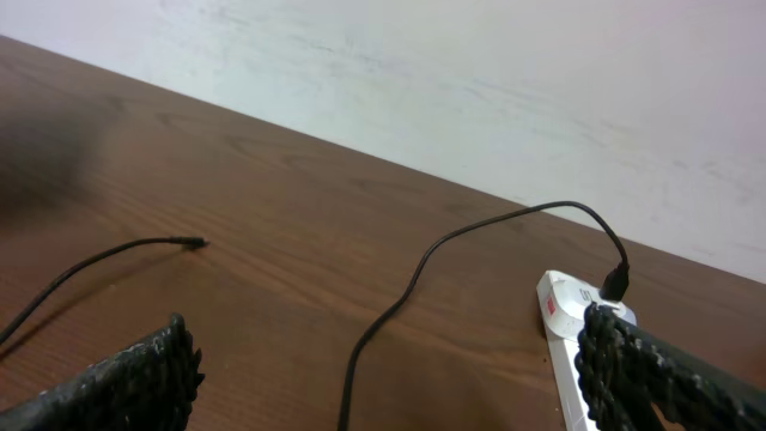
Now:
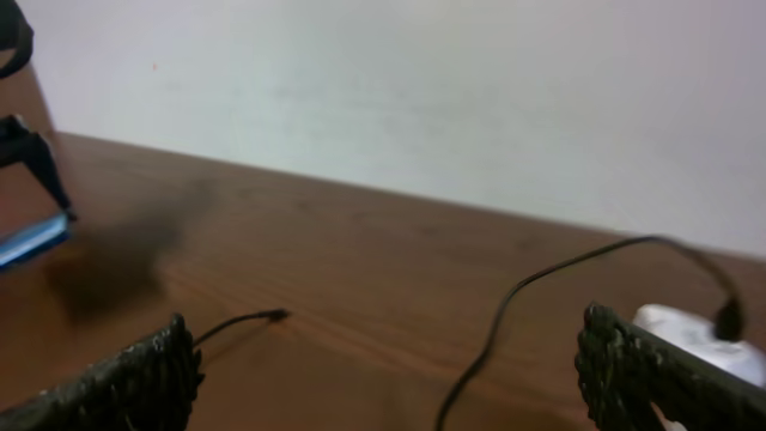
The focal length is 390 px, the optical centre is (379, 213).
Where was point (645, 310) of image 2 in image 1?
[550, 273]
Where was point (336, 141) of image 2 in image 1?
[277, 81]
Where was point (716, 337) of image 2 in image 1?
[603, 297]
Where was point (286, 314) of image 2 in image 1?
[204, 243]
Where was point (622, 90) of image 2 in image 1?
[559, 76]
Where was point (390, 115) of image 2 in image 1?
[338, 62]
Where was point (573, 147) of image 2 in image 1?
[508, 124]
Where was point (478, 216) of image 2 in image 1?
[411, 177]
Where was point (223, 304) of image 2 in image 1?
[130, 227]
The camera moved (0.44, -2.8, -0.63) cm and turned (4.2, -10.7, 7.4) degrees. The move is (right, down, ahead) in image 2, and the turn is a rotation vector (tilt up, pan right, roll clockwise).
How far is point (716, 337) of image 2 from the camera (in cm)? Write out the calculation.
Same point in image 1: (603, 297)
Lens distortion: small
With the camera's turn undone = (603, 297) rotated by (-4.2, 10.7, -7.4) degrees = (731, 302)
Shift in y = 302 - 337 = -35 px
Pixels from centre = 302 - 213 = 89 px
Depth = (focal length × move down - pixels from centre × move ahead) / shift = (390 × (-2.8) - 89 × (-0.63)) / (-35) = (-1092 - (-56.07)) / (-35) = -1035.93 / (-35) = 29.6 cm
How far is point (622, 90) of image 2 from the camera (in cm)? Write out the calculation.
Same point in image 1: (559, 76)
Lens distortion: small
With the camera's turn undone = (559, 76) rotated by (-4.2, 10.7, -7.4) degrees = (630, 66)
Shift in y = 66 - 90 = -24 px
Pixels from centre = 66 - 213 = -147 px
Depth = (focal length × move down - pixels from centre × move ahead) / shift = (390 × (-2.8) - (-147) × (-0.63)) / (-24) = (-1092 - 92.61) / (-24) = -1184.61 / (-24) = 49.4 cm
